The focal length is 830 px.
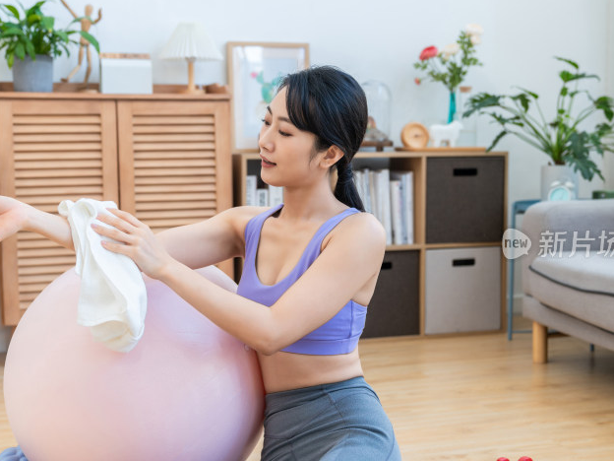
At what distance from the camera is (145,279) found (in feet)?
5.34

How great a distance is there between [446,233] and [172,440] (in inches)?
93.2

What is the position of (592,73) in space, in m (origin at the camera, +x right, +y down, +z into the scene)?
(1.44, -0.79, 4.14)

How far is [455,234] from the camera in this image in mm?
3683

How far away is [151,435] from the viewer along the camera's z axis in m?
1.49

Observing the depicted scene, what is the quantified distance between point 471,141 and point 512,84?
0.44m

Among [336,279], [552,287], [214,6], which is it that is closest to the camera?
[336,279]

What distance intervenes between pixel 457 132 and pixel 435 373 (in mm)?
1188

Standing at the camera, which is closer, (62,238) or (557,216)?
(62,238)

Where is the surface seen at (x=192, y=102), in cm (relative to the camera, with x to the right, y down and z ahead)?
(-45, -50, 330)

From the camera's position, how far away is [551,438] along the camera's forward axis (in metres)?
2.33

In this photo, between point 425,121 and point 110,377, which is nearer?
point 110,377

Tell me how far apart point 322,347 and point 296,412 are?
131mm

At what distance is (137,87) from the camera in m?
3.27

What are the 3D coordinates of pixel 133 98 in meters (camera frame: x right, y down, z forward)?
(-0.67, -0.51, 3.24)

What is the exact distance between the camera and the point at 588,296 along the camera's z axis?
270cm

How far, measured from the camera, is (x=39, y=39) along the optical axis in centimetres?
316

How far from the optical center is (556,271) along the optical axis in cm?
289

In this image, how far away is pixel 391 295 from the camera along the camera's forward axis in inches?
142

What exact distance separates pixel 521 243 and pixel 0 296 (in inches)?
85.4

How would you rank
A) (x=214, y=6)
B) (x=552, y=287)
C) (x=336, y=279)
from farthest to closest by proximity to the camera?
(x=214, y=6)
(x=552, y=287)
(x=336, y=279)

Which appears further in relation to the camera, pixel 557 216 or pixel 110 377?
pixel 557 216

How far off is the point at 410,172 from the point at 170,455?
7.70 feet
